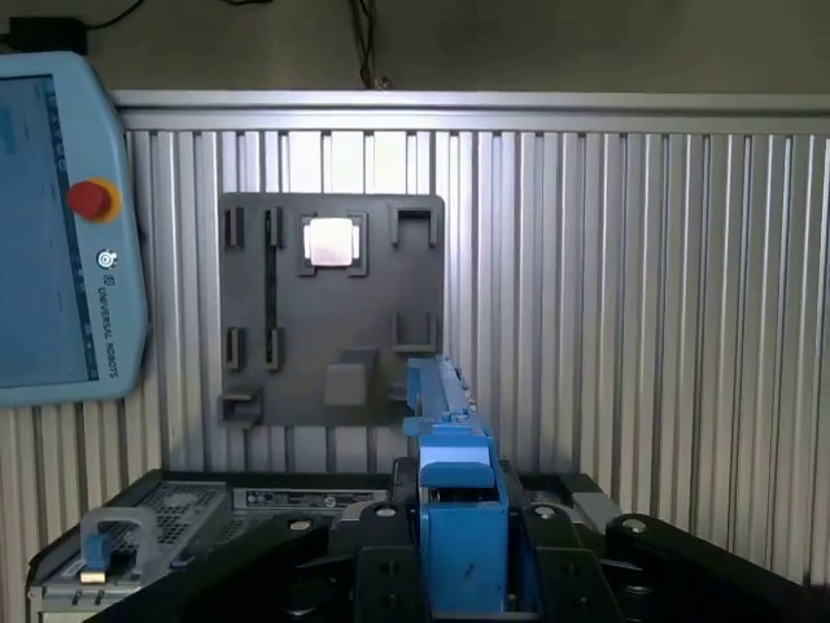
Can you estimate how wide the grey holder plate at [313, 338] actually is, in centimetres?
20.5
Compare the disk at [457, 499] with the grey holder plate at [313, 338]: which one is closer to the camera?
disk
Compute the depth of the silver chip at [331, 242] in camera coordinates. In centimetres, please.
45.3
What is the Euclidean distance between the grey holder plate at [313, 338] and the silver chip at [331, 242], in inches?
3.6
